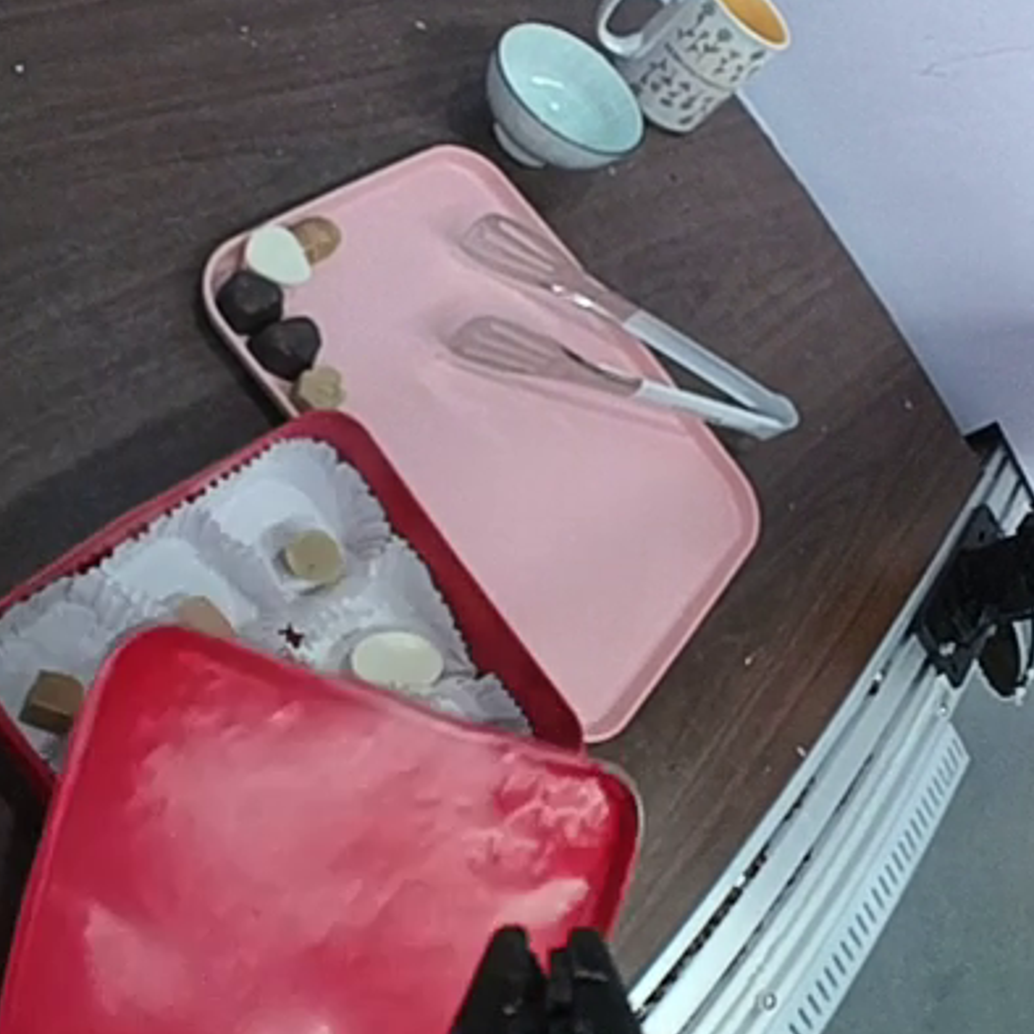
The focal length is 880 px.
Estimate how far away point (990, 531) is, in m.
0.72
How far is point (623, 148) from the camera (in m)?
0.53
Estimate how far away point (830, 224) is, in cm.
76.8
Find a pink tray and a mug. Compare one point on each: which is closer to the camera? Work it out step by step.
Pink tray: pixel (599, 513), depth ≈ 48.2 cm
Mug: pixel (715, 32), depth ≈ 56.9 cm
Depths: 48.2 < 56.9
Closer to the camera: pink tray
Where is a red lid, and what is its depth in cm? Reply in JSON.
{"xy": [284, 859], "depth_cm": 23.7}
